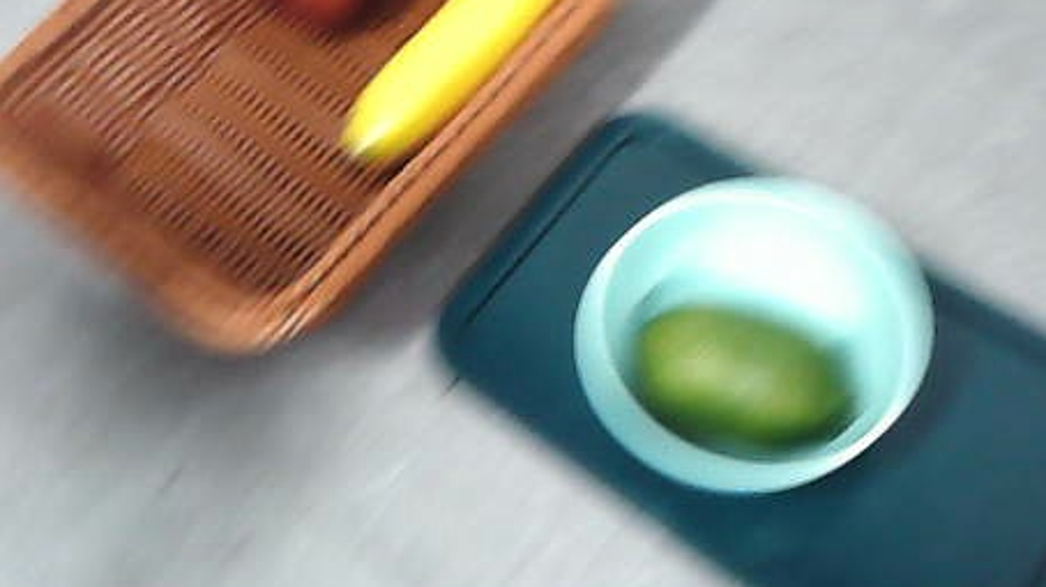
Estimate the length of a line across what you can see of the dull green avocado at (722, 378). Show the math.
True span ≈ 8.3 cm
Edges: (631, 348), (845, 420)
Span in the image = √((845 − 631)² + (420 − 348)²) = 226 px
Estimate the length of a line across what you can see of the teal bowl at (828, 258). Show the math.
True span ≈ 12.0 cm
Edges: (639, 221), (864, 446)
Span in the image = √((864 − 639)² + (446 − 221)²) = 318 px
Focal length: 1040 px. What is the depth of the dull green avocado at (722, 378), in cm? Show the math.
Depth = focal length × true span ÷ span in the image = 1040 × 8.3 ÷ 226 = 38.2 cm
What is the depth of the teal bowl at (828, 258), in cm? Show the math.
Depth = focal length × true span ÷ span in the image = 1040 × 12.0 ÷ 318 = 39.2 cm
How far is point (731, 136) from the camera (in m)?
0.47
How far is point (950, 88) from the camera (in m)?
0.47
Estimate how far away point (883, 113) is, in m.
0.47
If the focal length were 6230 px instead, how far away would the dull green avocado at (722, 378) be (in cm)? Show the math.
Depth = focal length × true span ÷ span in the image = 6230 × 8.3 ÷ 226 = 228.8 cm
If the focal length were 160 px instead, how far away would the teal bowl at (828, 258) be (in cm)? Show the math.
Depth = focal length × true span ÷ span in the image = 160 × 12.0 ÷ 318 = 6.0 cm
